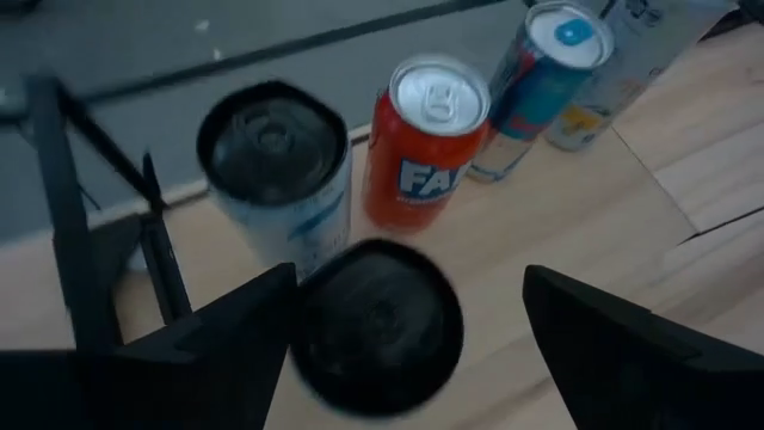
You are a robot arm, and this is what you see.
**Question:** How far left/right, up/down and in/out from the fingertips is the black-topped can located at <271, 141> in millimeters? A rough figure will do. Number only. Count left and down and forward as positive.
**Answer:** 52, -34, 46

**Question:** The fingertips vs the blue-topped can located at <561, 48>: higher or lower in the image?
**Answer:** Lower

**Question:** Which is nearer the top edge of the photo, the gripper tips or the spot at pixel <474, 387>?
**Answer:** The gripper tips

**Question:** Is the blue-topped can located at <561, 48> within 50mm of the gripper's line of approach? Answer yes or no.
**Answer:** No

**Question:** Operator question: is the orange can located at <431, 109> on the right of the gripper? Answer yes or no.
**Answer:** Yes

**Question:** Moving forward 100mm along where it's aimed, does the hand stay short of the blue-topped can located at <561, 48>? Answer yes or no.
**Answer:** Yes

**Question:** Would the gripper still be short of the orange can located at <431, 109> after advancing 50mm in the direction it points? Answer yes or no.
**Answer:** Yes

